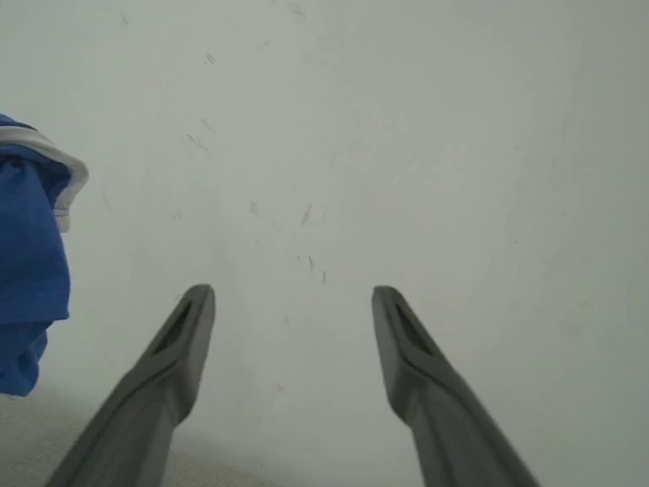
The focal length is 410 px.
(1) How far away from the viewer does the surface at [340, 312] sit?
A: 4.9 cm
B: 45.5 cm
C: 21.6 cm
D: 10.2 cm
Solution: B
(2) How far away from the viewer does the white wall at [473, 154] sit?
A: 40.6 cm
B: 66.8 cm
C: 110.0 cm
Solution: A
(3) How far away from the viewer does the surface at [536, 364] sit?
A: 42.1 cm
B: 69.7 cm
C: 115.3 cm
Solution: A
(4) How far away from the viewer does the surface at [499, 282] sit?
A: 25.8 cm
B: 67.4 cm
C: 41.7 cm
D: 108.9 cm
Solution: C
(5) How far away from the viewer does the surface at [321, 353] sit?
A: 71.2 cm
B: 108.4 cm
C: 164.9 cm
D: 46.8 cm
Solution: D
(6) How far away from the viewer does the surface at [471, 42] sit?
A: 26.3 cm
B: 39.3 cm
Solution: B
